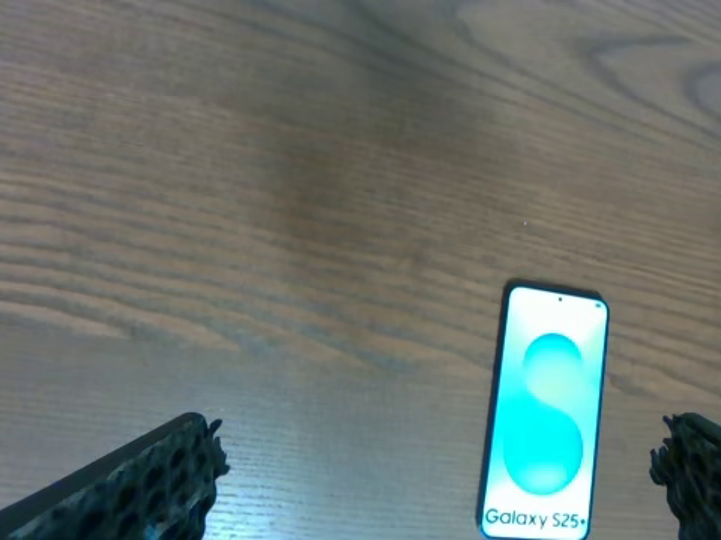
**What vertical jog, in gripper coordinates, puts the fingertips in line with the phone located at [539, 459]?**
169mm down.

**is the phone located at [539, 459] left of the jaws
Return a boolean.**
False

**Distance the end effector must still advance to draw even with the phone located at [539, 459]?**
151mm.

